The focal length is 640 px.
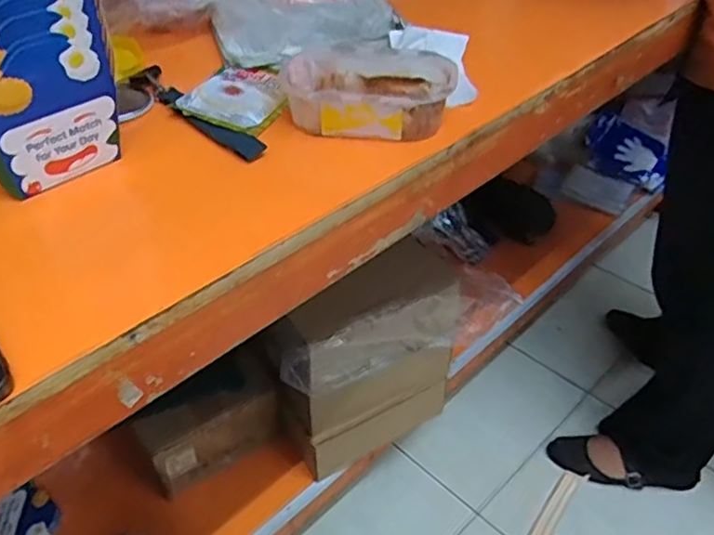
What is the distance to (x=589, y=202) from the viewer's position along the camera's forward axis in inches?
62.32

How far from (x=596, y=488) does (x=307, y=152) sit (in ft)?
3.155

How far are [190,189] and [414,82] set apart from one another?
0.229m

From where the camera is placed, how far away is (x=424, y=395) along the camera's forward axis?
3.632 ft

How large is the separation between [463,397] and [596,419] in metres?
0.271

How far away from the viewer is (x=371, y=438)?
1.084 meters

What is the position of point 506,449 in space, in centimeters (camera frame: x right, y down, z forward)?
(30.1, 36.8, 131.0)

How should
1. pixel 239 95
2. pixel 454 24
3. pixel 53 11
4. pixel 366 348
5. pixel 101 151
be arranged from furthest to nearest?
pixel 454 24, pixel 366 348, pixel 239 95, pixel 101 151, pixel 53 11

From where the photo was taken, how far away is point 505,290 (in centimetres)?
99.8

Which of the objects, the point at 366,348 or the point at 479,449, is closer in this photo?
the point at 366,348

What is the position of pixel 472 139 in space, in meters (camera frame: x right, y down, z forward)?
(0.103, -0.114, 0.576)

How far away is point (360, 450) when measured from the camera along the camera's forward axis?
3.533 ft

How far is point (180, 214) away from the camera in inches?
21.10

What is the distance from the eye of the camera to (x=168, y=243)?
539mm

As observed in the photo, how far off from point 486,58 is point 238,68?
0.671 meters

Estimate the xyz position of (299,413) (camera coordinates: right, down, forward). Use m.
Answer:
(-0.098, 0.251, 1.087)

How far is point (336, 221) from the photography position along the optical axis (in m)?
0.486

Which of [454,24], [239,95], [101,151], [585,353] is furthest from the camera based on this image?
[585,353]

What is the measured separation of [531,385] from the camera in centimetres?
143.9

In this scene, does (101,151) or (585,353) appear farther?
(585,353)

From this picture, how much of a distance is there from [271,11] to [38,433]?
0.486 meters

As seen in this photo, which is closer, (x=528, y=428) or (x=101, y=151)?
(x=101, y=151)

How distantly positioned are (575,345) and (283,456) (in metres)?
0.763
